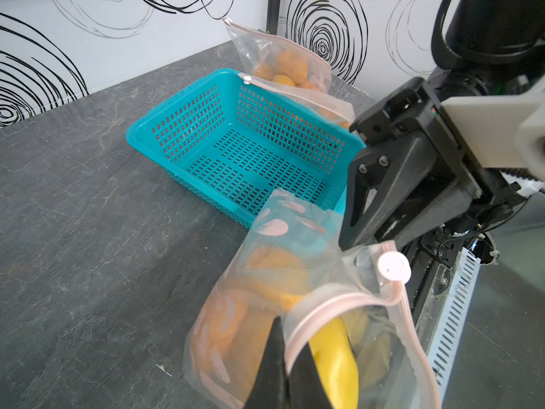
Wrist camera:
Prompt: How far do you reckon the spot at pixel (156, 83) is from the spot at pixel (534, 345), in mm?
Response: Approximately 936 millimeters

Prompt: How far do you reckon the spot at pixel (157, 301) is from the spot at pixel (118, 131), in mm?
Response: Approximately 358 millimeters

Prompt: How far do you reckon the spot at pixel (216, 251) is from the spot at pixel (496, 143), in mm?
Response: Approximately 368 millimeters

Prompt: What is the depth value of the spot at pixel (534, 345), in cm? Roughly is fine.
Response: Approximately 36 centimeters

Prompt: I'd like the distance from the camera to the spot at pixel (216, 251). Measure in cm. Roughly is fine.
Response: Approximately 40 centimeters

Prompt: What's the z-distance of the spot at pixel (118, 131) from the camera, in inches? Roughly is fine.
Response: Approximately 20 inches

